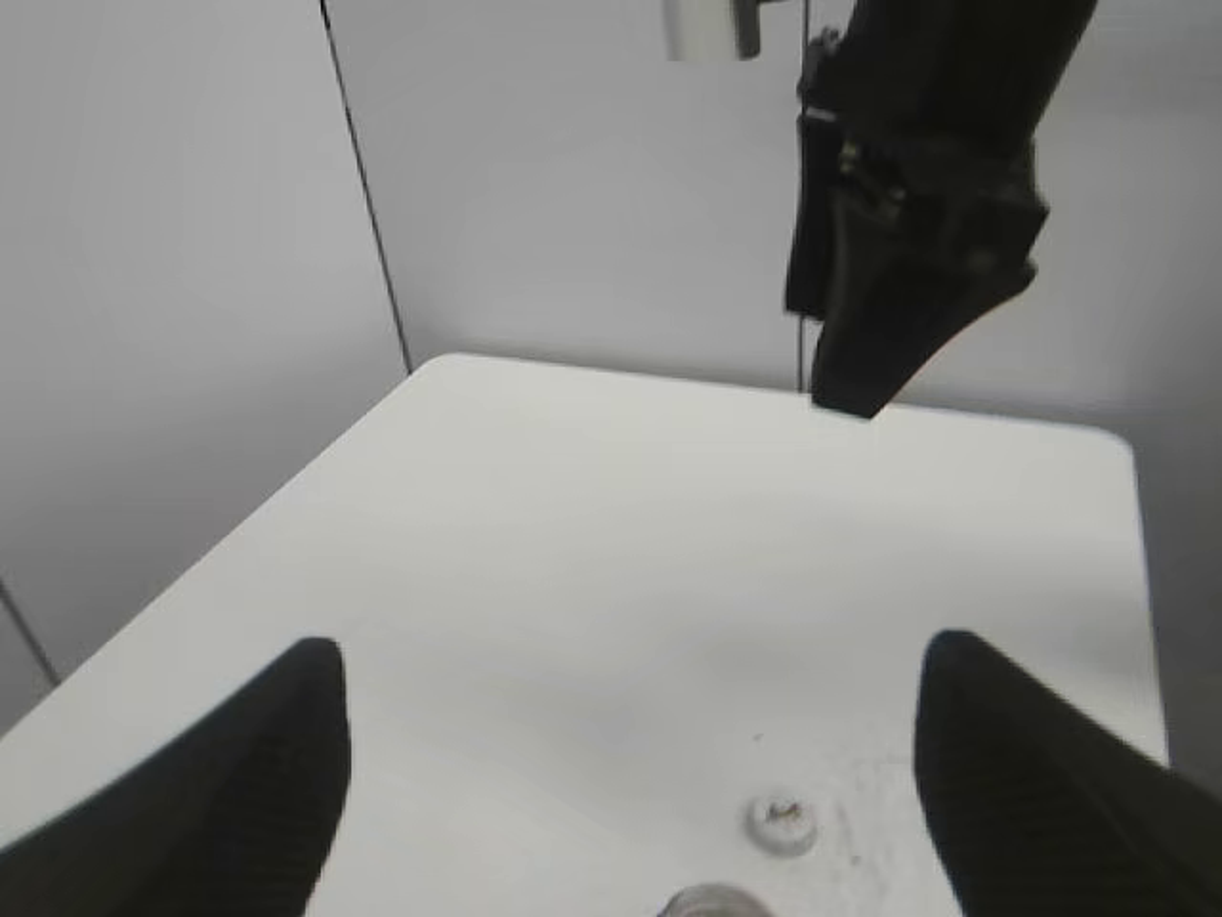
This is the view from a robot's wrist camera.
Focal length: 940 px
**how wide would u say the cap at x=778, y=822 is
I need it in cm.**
3.3 centimeters

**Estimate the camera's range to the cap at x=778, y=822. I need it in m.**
0.439 meters

